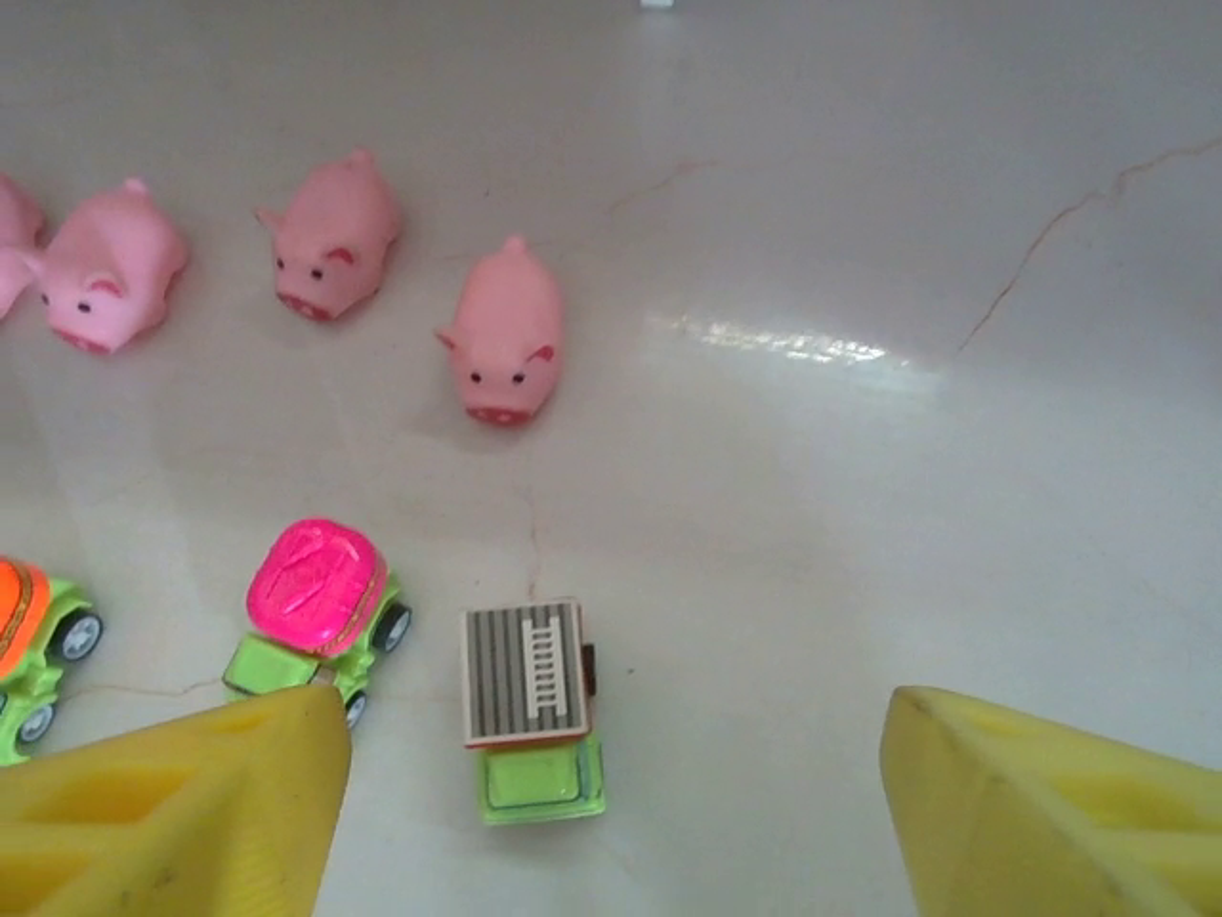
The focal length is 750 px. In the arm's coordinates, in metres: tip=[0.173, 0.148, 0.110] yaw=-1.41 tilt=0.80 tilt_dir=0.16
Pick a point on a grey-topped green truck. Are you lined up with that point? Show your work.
Grey-topped green truck: pixel (529, 690)
Spot straight below the gripper: (618, 722)
Gap right in the picture: about -0.019 m
Gap up in the picture: about 0.007 m
Picture right, in the arm's axes = (cos(yaw), sin(yaw)) = (cos(-1.41), sin(-1.41)) = (0.160, -0.987)
Picture up, in the arm's axes = (-sin(yaw), cos(yaw)) = (0.987, 0.160)
Move = gap right * picture right + gap up * picture up = -0.019 * (0.160, -0.987) + 0.007 * (0.987, 0.160) = (0.004, 0.020) m
Target = tip + move = (0.173, 0.148) + (0.004, 0.020) = (0.177, 0.168) m
Distance to move = sqrt(0.004^2 + 0.020^2) = 0.02040 m
Lined up (within 0.02 m)? 0.02040 >= 0.02, so no
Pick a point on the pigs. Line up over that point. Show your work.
Pigs: pixel (506, 335)
Spot straight below the gripper: (618, 722)
Gap right in the picture: about -0.029 m
Gap up in the picture: about 0.096 m
Picture right, in the arm's axes = (cos(yaw), sin(yaw)) = (cos(-1.41), sin(-1.41)) = (0.160, -0.987)
Picture up, in the arm's axes = (-sin(yaw), cos(yaw)) = (0.987, 0.160)
Move = gap right * picture right + gap up * picture up = -0.029 * (0.160, -0.987) + 0.096 * (0.987, 0.160) = (0.090, 0.044) m
Target = tip + move = (0.173, 0.148) + (0.090, 0.044) = (0.263, 0.192) m
Distance to move = sqrt(0.090^2 + 0.044^2) = 0.100 m
Lined up already (within 0.02 m)? 0.100 >= 0.02, so no
